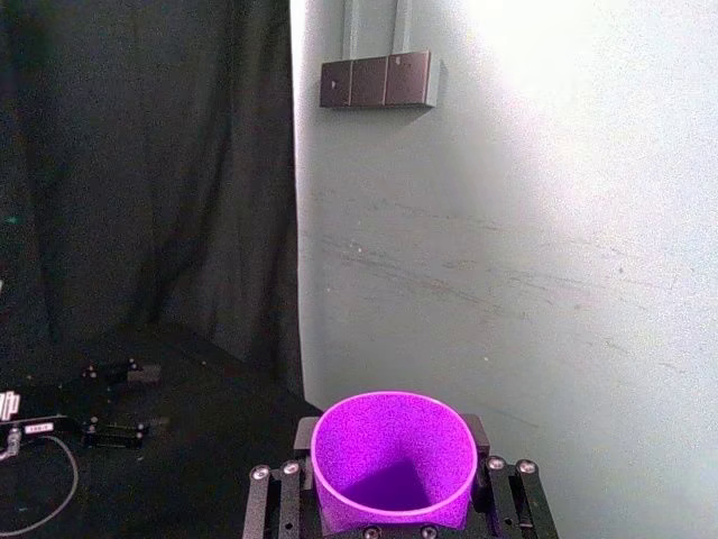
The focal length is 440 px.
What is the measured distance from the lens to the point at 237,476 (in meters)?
0.524

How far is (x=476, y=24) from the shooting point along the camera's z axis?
0.722 m

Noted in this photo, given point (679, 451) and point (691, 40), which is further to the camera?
point (679, 451)

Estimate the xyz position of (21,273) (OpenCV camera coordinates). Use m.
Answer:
(-0.576, 0.006, 0.749)

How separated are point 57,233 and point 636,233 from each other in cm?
93.5

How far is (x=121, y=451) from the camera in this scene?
0.541 metres

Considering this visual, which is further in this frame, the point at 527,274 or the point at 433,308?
the point at 433,308

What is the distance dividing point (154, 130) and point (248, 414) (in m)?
0.565

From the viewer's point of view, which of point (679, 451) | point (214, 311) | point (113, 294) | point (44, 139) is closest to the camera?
point (679, 451)

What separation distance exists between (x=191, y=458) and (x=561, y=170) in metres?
0.654

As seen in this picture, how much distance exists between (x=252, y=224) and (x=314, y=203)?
5.80 inches

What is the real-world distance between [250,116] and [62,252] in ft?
1.475

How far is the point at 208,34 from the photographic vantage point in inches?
33.84

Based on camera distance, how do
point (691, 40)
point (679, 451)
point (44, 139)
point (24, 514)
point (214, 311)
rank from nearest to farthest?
point (24, 514) < point (691, 40) < point (679, 451) < point (44, 139) < point (214, 311)

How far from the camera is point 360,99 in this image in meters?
0.857

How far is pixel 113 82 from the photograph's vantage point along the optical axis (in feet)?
2.554

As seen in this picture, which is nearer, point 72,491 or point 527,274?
point 72,491

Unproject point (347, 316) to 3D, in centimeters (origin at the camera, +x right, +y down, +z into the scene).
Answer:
(-2.6, 10.4, 100.6)

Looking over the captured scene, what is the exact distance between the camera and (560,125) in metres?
0.657

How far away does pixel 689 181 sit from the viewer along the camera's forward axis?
56.6 centimetres

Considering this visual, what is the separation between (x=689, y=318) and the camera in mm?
586

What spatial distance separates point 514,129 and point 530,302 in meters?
0.281

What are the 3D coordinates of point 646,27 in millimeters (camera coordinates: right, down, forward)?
(377, -318, 573)
